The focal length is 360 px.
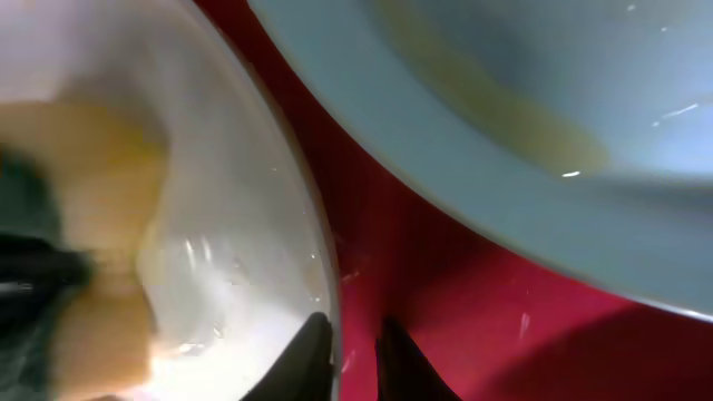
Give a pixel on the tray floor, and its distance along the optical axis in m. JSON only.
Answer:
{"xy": [447, 277], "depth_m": 0.090}

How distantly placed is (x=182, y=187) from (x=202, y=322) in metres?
0.05

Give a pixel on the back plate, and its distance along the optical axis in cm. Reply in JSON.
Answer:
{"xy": [535, 100], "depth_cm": 7.0}

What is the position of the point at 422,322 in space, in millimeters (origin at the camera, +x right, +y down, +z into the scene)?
(18, 33, 96)

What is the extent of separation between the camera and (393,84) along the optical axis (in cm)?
7.6

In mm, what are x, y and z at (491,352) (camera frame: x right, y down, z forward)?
(36, 39, 92)

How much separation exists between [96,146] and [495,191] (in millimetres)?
110

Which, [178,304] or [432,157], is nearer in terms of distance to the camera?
[432,157]

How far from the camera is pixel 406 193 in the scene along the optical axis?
0.285 feet

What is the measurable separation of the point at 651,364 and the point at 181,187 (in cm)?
12.8

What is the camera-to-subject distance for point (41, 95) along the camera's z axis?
4.41 inches

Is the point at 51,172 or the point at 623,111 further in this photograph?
the point at 51,172

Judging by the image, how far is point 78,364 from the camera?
11.1cm

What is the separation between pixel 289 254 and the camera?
10.0cm

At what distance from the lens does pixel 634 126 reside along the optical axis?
2.58 inches

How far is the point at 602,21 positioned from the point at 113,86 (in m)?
0.12

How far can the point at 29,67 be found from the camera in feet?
0.36

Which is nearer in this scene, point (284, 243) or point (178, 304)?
point (284, 243)

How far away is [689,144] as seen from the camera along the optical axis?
6.4cm
